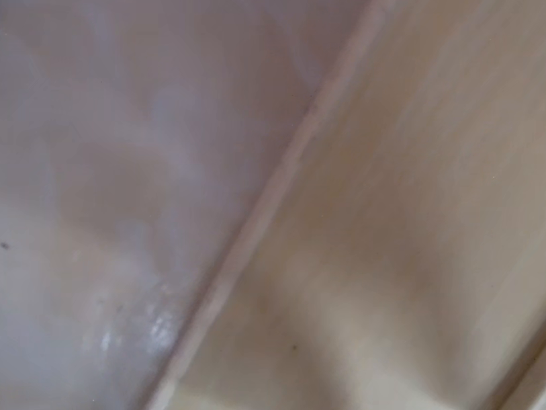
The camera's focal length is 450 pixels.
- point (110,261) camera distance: 4 inches
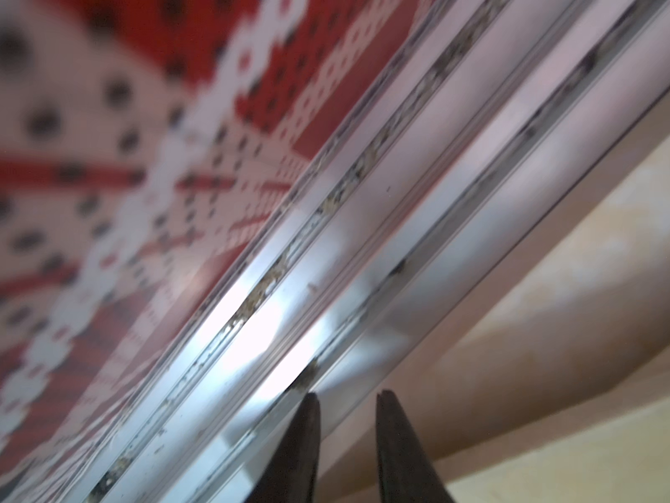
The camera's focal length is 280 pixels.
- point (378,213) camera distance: 5 inches
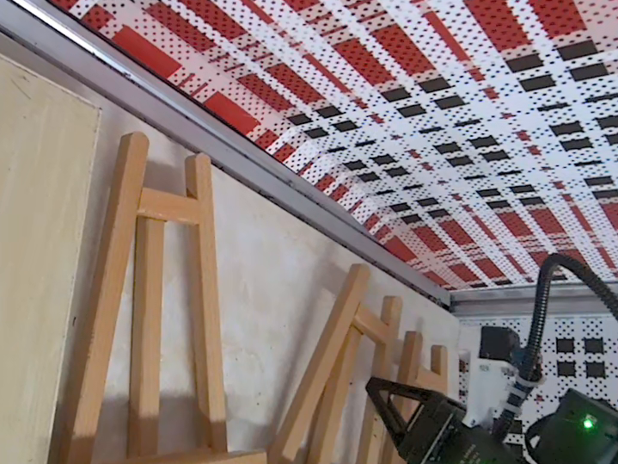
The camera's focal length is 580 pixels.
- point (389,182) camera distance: 28 inches
